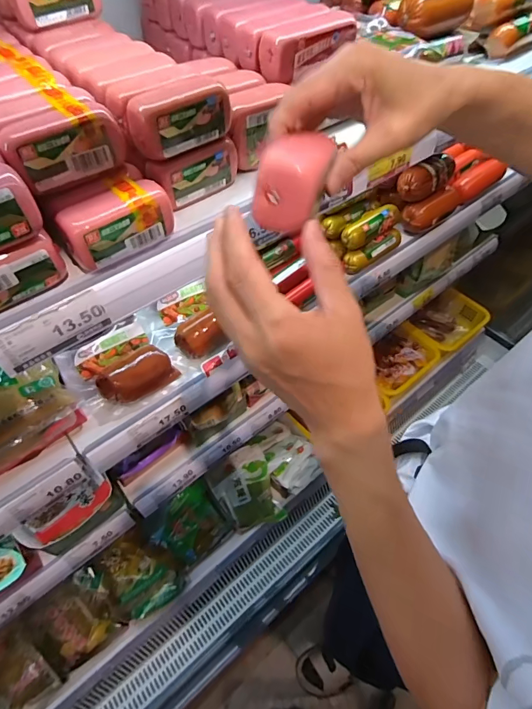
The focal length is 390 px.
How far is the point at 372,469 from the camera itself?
253mm

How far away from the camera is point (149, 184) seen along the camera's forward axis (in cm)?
37.3

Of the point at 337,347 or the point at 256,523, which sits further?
the point at 256,523

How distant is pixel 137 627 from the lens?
2.809ft

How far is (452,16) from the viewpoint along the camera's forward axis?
1.969ft

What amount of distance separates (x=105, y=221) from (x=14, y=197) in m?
0.072

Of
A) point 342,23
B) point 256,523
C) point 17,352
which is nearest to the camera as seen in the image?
point 17,352

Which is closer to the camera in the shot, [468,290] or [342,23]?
[342,23]

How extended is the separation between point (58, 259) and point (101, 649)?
85.3 cm

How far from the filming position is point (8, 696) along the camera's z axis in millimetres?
722

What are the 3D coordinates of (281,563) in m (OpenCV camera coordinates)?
(0.041, 0.555, 1.030)

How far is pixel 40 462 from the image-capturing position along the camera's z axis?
19.94 inches

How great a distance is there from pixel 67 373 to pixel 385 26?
70.1cm

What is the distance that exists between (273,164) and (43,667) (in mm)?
990

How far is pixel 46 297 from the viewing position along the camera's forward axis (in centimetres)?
35.1

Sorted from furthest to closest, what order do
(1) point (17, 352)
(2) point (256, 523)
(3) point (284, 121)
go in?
1. (2) point (256, 523)
2. (1) point (17, 352)
3. (3) point (284, 121)

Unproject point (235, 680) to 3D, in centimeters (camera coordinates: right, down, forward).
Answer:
(-8.2, 87.4, 104.1)

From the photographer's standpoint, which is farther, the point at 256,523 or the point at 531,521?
the point at 256,523

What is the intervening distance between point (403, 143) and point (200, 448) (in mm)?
645

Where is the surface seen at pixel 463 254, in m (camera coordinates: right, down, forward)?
(0.546, -0.277, 1.072)

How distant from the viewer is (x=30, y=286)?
33.4 cm

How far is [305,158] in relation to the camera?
265mm

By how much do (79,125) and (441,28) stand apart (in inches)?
23.52
